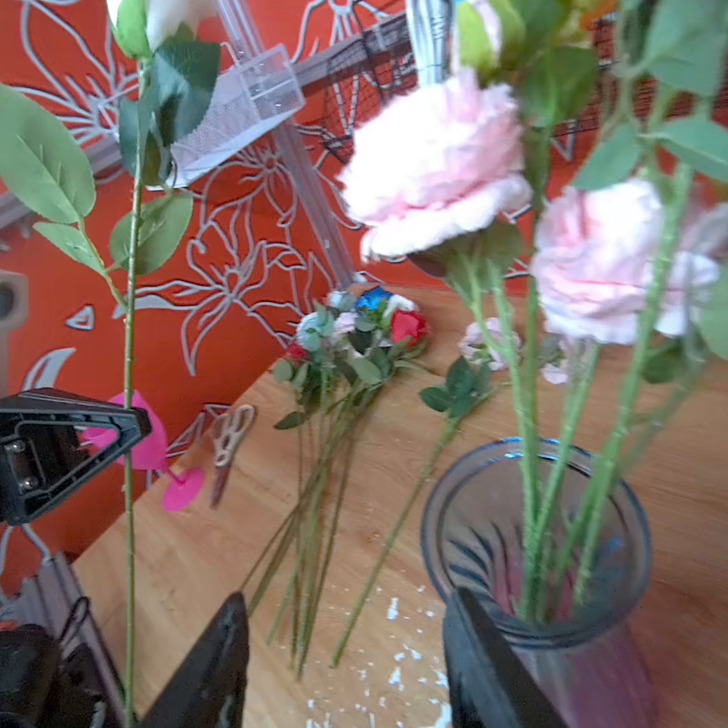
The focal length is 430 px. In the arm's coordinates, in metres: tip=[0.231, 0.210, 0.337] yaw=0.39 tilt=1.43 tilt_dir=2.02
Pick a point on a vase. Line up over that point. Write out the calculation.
Vase: pixel (580, 656)
Going straight down, the gripper lands: below the image
Error right in the image ≈ 0.046 m
Error up in the image ≈ 0.031 m
Image right, in the arm's axes = (cos(yaw), sin(yaw)) = (cos(0.39), sin(0.39)) = (0.925, 0.380)
Image up, in the arm's axes = (-sin(yaw), cos(yaw)) = (-0.380, 0.925)
Move = error right × image right + error up × image up = 0.046 × (0.925, 0.380) + 0.031 × (-0.380, 0.925) = (0.031, 0.046) m
Goal = tip + move = (0.231, 0.210) + (0.031, 0.046) = (0.262, 0.256) m
Distance to move = √(0.031² + 0.046²) = 0.055 m
Lined up before moving (within 0.02 m)? 0.055 ≥ 0.02, so no
